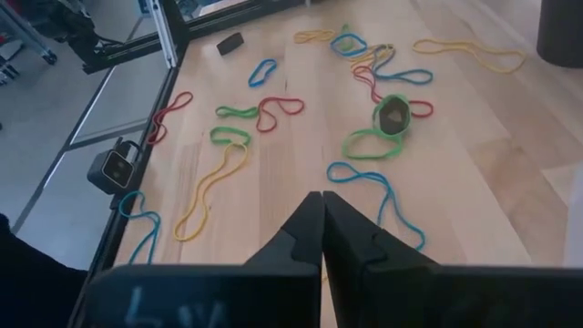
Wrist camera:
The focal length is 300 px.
I need to know which of point x=404, y=220 and point x=270, y=15 is farther from the camera.
=> It's point x=270, y=15.
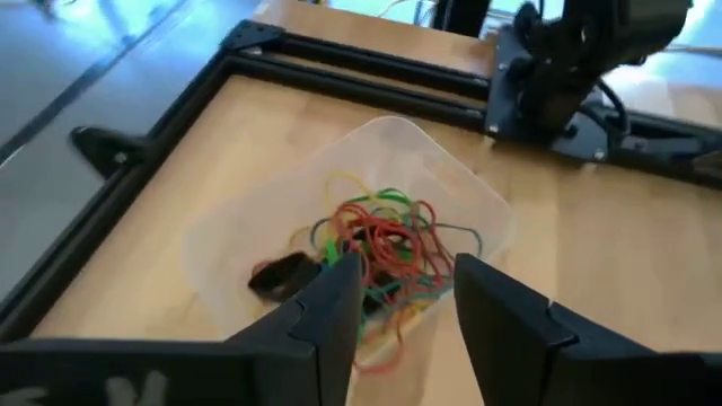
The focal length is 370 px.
I need to know which of point x=684, y=326 and point x=482, y=55 is farther from the camera.
=> It's point x=482, y=55.
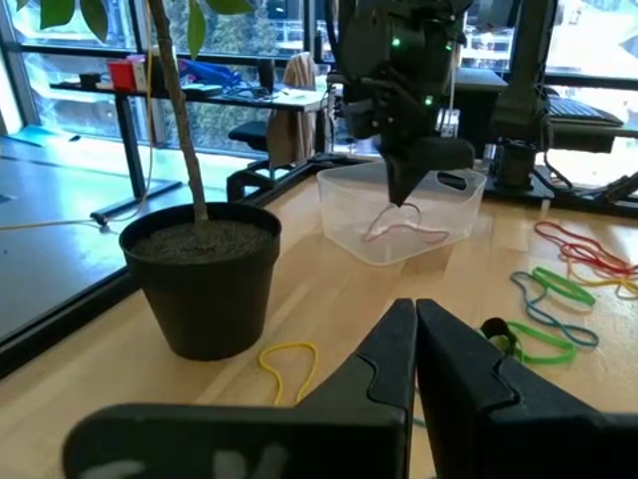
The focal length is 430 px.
I need to know which of point x=429, y=415 and point x=67, y=230 is farther from the camera.
=> It's point x=67, y=230.
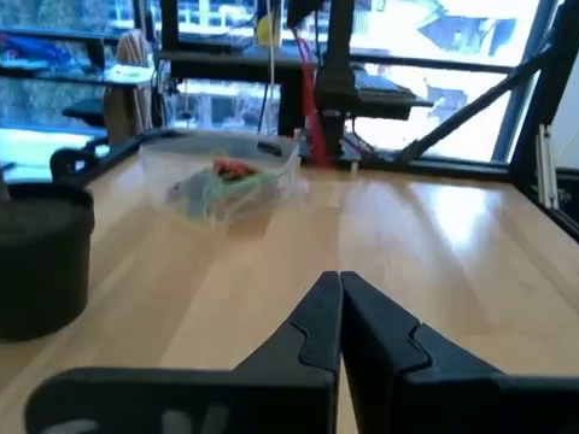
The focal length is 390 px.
I need to know which of point x=436, y=70 and point x=566, y=209 is farther from the camera.
=> It's point x=436, y=70.
